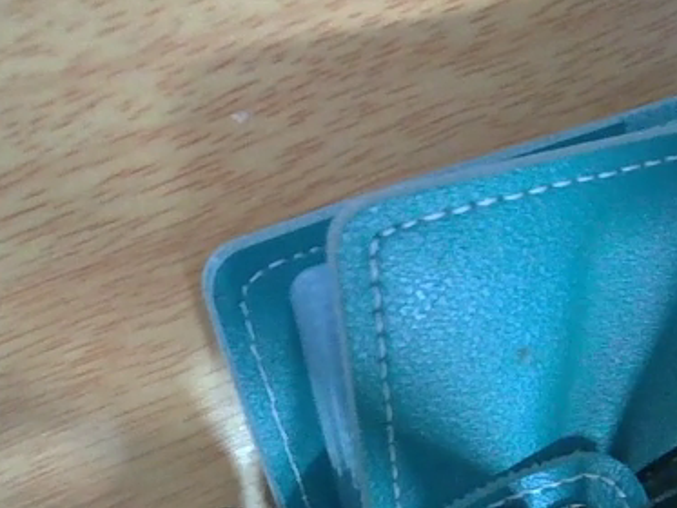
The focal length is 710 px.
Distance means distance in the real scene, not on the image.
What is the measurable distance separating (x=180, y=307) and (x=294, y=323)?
0.046 ft

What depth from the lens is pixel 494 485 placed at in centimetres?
8.6

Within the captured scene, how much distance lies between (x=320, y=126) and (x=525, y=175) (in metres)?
0.024

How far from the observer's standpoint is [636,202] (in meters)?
0.078

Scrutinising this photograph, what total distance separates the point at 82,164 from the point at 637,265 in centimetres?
6.3

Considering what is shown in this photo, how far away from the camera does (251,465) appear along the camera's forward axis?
95 mm

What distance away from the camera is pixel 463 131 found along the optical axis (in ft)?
0.290

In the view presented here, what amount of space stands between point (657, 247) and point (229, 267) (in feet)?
0.163

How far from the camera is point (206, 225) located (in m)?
0.082

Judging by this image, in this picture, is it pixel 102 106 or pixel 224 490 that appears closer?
pixel 102 106

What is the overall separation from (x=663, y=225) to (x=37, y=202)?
6.9cm

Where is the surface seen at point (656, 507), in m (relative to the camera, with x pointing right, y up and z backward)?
(0.038, -0.030, -0.080)

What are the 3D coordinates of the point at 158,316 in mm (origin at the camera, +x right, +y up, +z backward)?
(-21, -7, -83)

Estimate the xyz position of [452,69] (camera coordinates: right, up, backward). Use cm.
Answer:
(1.4, 2.2, -8.5)

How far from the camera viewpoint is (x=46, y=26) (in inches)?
2.76

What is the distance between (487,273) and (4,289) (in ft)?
0.169

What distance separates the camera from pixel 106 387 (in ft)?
0.276

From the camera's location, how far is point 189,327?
0.085 metres

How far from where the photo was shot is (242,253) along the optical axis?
7.9 cm
